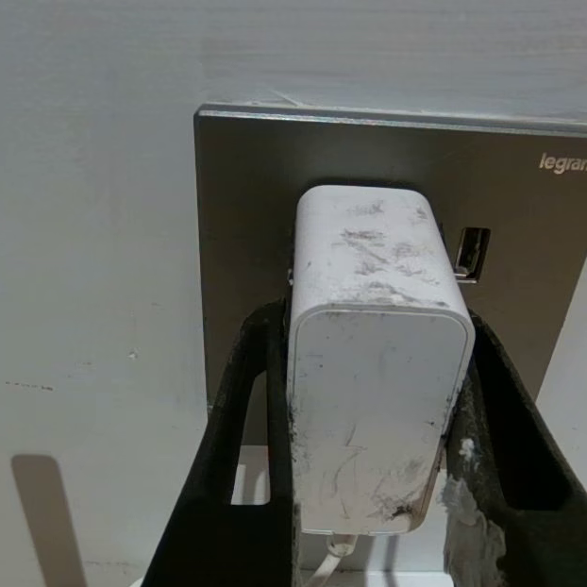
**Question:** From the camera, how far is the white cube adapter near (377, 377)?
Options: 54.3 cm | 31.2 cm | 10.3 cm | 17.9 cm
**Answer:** 10.3 cm

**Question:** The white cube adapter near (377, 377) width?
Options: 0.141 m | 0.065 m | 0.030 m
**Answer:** 0.030 m

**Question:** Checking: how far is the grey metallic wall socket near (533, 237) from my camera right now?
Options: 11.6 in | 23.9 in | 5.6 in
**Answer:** 5.6 in

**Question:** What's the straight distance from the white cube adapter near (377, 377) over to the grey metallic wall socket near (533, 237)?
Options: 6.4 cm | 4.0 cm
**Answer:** 6.4 cm

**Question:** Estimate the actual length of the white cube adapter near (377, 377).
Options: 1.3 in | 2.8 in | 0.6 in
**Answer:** 2.8 in

